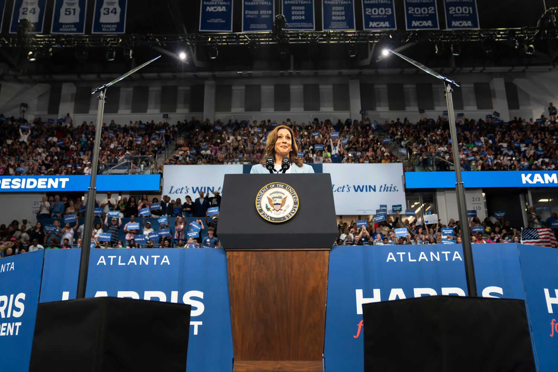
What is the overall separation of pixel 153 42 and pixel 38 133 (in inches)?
380

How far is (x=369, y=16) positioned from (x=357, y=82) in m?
9.91

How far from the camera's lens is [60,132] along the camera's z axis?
77.3 ft

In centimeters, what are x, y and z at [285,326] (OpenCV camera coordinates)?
(5, 114, 341)

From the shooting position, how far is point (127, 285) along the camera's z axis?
409 centimetres

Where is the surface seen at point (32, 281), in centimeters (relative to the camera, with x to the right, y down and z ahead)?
(-250, 96, 427)

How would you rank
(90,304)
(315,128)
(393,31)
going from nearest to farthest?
1. (90,304)
2. (393,31)
3. (315,128)

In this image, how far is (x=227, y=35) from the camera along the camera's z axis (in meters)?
18.7

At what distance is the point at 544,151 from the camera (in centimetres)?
1998

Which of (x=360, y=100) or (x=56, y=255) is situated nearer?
(x=56, y=255)

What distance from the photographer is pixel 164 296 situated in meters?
4.04

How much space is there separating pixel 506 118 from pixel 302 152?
14432mm

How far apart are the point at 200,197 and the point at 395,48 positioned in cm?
1371

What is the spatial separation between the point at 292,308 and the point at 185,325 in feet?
4.10

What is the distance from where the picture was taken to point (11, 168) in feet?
62.3

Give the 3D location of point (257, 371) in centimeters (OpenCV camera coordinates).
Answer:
(-17, 149, 340)

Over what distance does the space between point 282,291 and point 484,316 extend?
164 centimetres

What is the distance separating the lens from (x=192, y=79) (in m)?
26.4

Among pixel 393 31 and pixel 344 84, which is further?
pixel 344 84

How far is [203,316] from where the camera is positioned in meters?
3.92

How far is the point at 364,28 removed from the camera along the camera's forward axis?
16281 millimetres

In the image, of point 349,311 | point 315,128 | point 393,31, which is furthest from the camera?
point 315,128

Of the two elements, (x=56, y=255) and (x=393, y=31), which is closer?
(x=56, y=255)
